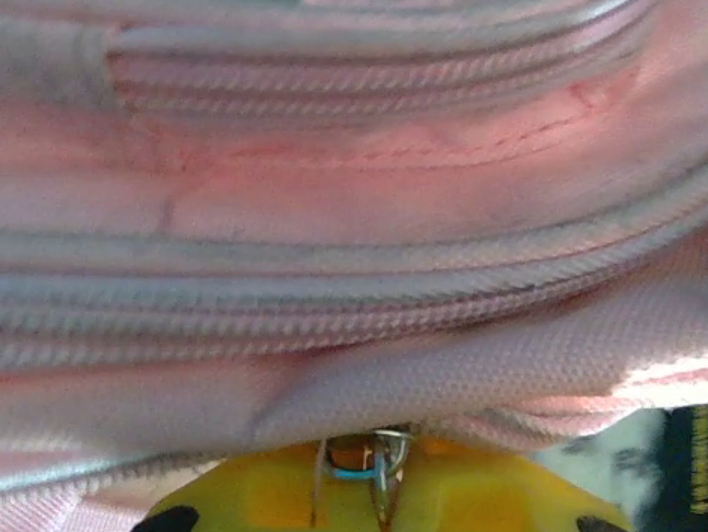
I want to know how far pixel (x=461, y=395) is from pixel (x=518, y=350). I need it in cm. Digits only. 1.0
distance camera pixel (x=41, y=321)
I need it in cm. Digits only. 7.7
how far away is pixel (x=461, y=395) from the camera in this shot
I need it in cm. Digits only. 7.4
How far back from the lens is pixel (x=479, y=380)? I need it in cm. Digits only. 7.5
How far is pixel (x=659, y=225) from me, looking through this camera? I need it in cm. Digits only. 8.5
